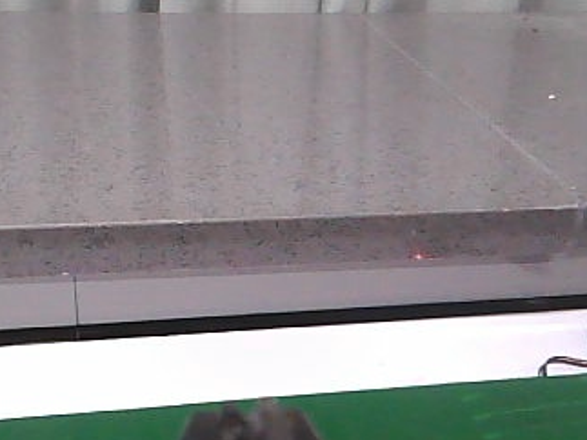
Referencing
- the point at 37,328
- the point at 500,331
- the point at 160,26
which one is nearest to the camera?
the point at 37,328

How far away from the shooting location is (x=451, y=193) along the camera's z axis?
68.0 centimetres

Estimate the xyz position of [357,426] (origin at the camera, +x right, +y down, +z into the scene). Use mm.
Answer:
(33, 107, 461)

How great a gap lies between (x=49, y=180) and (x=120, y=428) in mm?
265

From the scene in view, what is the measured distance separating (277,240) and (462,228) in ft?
0.452

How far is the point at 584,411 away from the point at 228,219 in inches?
10.34

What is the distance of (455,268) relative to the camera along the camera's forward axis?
27.24 inches

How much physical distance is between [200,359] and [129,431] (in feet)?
0.600

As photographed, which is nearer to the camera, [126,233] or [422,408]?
[422,408]

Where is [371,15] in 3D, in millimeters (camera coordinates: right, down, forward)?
(105, -277, 1238)

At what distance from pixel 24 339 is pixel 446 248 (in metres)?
0.316

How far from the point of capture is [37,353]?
62.1 cm

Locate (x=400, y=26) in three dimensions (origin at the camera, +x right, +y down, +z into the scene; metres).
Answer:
(0.139, -0.251, 1.188)

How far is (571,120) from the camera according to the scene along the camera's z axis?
2.798ft

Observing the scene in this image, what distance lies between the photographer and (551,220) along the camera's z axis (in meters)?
0.673

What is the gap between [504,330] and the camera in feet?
2.261

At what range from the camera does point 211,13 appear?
3.952 ft

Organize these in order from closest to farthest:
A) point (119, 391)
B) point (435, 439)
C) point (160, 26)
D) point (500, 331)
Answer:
point (435, 439)
point (119, 391)
point (500, 331)
point (160, 26)

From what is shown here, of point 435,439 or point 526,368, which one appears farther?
point 526,368

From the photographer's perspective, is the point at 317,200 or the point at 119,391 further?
the point at 317,200

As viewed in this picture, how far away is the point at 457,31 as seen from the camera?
1.170 metres

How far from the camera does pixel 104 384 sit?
1.950 feet

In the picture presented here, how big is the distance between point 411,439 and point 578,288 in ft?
1.070
